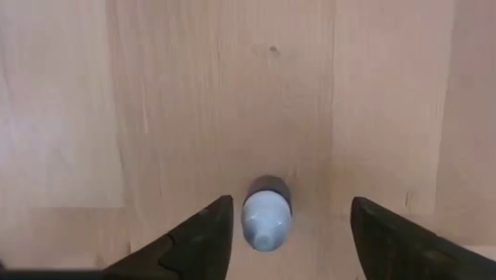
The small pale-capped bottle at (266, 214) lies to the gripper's left.
